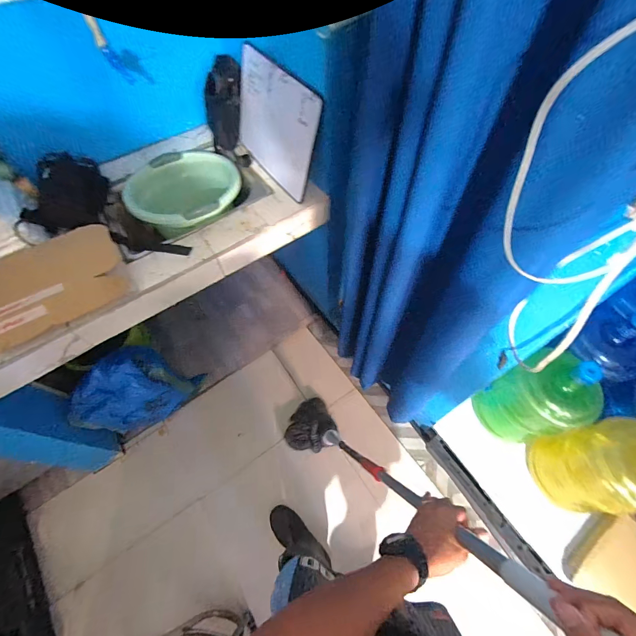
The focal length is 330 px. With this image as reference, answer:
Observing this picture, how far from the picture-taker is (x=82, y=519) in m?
1.26

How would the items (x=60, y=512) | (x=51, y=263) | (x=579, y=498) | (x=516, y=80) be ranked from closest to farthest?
1. (x=516, y=80)
2. (x=51, y=263)
3. (x=579, y=498)
4. (x=60, y=512)

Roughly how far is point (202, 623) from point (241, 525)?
299 millimetres

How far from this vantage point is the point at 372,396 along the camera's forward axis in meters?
1.51

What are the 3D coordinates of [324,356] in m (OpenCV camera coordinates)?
(0.031, 0.189, 1.609)

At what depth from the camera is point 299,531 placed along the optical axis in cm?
120.3

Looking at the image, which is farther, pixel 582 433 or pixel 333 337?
pixel 333 337

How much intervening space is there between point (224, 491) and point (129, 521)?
1.234 feet

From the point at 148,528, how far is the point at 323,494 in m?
0.71

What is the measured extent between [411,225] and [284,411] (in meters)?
1.13

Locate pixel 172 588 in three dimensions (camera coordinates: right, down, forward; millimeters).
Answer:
(-550, 1020, 1235)

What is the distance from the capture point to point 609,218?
1.429 ft

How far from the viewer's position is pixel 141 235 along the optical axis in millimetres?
1091

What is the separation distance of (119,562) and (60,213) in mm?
1271

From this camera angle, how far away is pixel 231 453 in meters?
1.46

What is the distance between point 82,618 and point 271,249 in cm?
146.6

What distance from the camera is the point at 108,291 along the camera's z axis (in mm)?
884

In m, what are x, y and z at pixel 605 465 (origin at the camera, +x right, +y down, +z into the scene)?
(0.792, 0.407, 0.902)

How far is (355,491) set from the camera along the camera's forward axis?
1.37 meters

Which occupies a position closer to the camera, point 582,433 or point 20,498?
point 582,433

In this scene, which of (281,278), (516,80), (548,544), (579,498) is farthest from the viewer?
(281,278)

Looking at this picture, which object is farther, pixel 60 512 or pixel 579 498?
pixel 60 512

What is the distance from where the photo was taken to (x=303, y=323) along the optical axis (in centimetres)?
170.9
